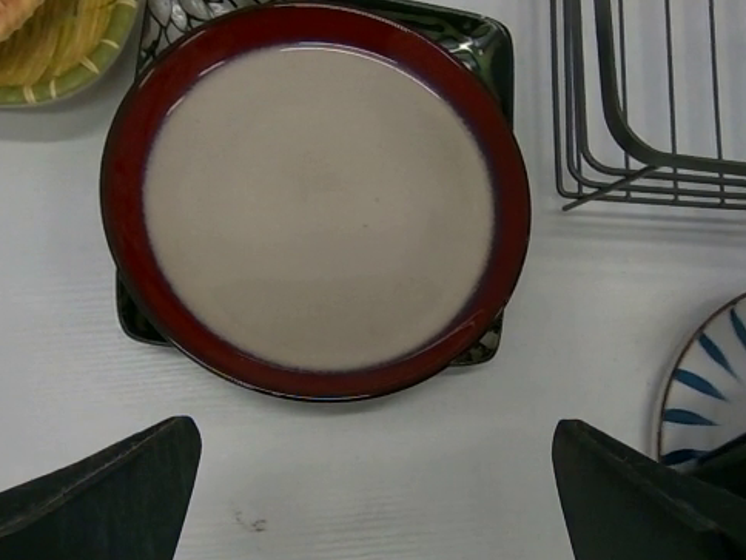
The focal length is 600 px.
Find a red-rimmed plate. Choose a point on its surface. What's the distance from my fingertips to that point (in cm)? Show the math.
Where the fingertips would meet: at (375, 429), depth ≈ 14.9 cm
Red-rimmed plate: at (282, 26), depth ≈ 29.5 cm
Ahead = object depth − fingertip depth = 29.5 − 14.9 = 14.6 cm
Right of the fingertips ≈ -5.1 cm
Down from the fingertips ≈ -18.2 cm
Straight-line distance = √(ahead² + right² + down²) = √(14.6² + (-5.1)² + (-18.2)²) = 23.9 cm
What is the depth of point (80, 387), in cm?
29.8
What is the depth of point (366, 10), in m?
0.300
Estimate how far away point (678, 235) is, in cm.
36.1
